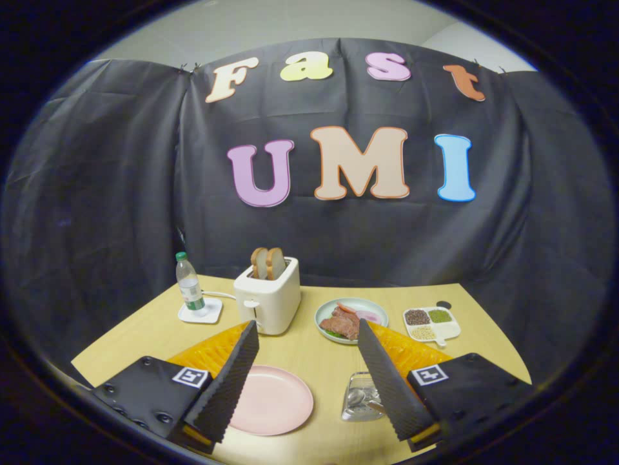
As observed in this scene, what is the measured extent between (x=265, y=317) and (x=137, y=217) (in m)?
0.808

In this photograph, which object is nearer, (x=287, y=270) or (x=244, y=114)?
(x=287, y=270)

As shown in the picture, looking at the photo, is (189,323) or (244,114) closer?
(189,323)

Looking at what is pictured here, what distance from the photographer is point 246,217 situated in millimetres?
881

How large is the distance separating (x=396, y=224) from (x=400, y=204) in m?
0.087

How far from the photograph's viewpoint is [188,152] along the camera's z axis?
0.844 metres

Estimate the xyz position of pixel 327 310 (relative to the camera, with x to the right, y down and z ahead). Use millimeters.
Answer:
(54, 264, 587)

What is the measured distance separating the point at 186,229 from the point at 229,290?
17.81 inches

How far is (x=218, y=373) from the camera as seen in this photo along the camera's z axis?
0.228ft

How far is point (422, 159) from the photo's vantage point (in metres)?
0.658

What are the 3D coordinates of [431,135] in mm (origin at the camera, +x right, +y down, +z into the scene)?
(458, -428, 621)

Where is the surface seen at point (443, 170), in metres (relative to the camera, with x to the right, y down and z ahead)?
(0.500, -0.271, 0.644)

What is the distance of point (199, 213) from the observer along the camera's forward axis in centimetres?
92.6

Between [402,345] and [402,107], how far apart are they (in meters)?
0.873

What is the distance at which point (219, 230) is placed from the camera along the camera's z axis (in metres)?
0.927

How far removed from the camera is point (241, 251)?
92.8 cm

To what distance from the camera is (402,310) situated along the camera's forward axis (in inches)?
22.61

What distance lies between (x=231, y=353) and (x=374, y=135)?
2.667 ft

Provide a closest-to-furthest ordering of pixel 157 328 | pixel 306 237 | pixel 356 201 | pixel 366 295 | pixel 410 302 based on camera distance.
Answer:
pixel 157 328
pixel 410 302
pixel 366 295
pixel 356 201
pixel 306 237

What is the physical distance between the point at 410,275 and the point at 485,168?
1.988 feet

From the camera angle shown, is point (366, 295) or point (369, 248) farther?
point (369, 248)

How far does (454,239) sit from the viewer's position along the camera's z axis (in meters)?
0.681

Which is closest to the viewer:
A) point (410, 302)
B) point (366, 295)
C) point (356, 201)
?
point (410, 302)
